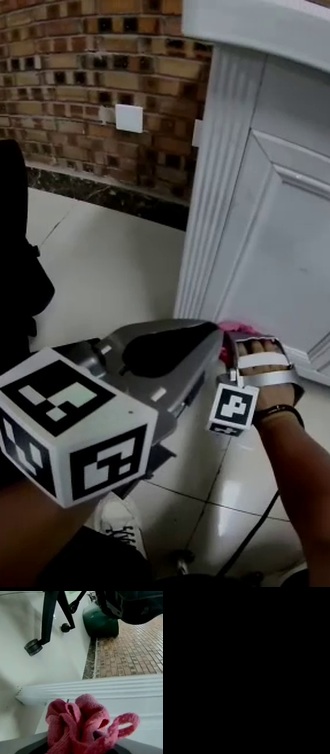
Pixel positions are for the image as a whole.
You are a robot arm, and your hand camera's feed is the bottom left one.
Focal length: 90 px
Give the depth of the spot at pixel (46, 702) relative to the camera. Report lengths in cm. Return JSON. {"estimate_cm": 18.7}
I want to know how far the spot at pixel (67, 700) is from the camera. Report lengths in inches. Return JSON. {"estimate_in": 6.2}
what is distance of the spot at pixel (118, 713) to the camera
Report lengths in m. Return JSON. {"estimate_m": 0.109}
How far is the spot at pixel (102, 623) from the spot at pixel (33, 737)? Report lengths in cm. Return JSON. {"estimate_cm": 155.6}
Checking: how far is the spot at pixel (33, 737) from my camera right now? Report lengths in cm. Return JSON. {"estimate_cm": 6.1}
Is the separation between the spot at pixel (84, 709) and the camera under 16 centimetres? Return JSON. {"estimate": true}
